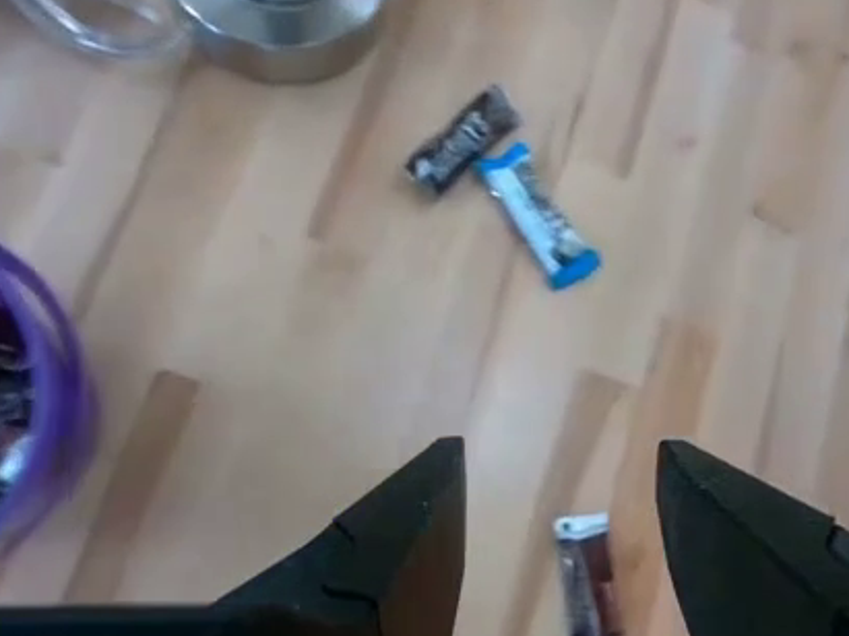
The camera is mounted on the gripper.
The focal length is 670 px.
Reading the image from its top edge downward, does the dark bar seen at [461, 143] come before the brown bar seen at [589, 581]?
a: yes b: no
a
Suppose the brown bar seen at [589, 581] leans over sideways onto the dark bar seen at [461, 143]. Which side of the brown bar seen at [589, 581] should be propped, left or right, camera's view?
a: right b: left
b
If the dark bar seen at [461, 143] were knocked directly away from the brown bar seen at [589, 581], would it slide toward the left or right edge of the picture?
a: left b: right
a
